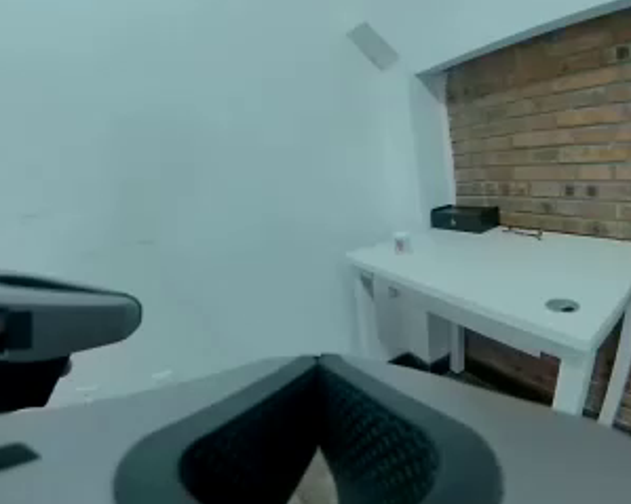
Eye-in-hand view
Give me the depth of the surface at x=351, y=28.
1.115 m

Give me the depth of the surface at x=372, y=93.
1.248 m

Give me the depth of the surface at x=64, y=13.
0.724 m

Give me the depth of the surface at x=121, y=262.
0.969 m

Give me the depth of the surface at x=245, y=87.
1.033 m

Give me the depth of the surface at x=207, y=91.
0.983 m

